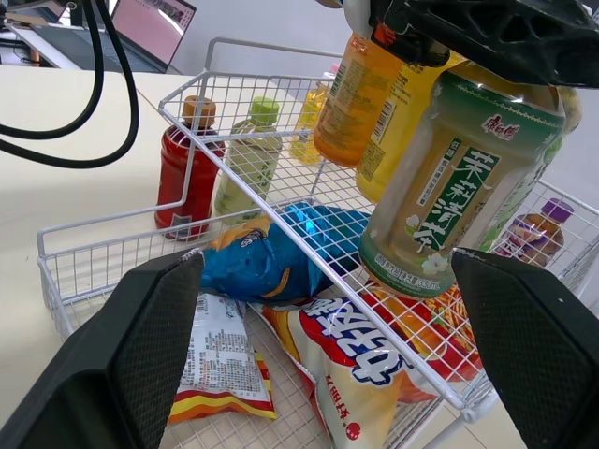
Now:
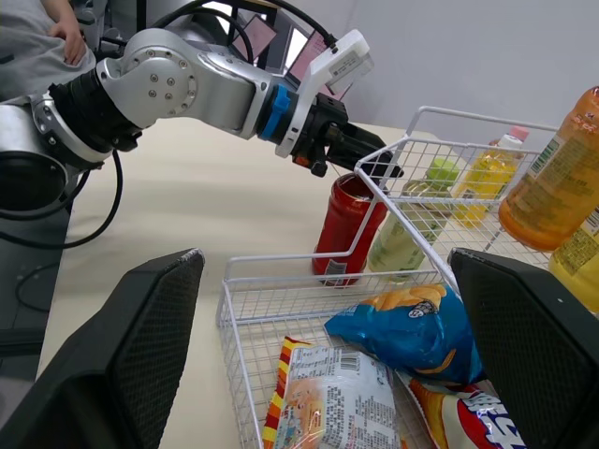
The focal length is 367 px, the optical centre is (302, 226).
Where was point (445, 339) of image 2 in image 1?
[277, 259]
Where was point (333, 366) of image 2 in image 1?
hidden
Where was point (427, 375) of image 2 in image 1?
[273, 298]
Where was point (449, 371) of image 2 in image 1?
[290, 288]
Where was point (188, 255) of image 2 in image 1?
on the gripper
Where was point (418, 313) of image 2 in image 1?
[248, 242]
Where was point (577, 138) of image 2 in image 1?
[357, 60]
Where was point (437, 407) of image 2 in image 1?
[284, 322]
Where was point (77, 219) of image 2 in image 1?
out of view
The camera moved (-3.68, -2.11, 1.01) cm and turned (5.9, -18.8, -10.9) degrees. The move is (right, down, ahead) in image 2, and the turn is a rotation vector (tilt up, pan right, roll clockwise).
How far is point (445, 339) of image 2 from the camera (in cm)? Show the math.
Same point in image 1: (277, 259)
Lens distortion: small
With the camera's turn undone = (277, 259) rotated by (-5.9, 18.8, 10.9) degrees = (390, 306)
Parallax in x = 390 - 445 = -55 px
Pixels from centre = 390 - 302 = 88 px
Depth = (focal length × move right - pixels from centre × move ahead) / parallax = (367 × (-3.68) - 88 × 1.01) / (-55) = (-1350.56 - 88.88) / (-55) = -1439.44 / (-55) = 26.2 cm
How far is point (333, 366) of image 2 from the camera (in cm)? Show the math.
Same point in image 1: hidden, so can't triangulate
Depth ≈ 28.1 cm
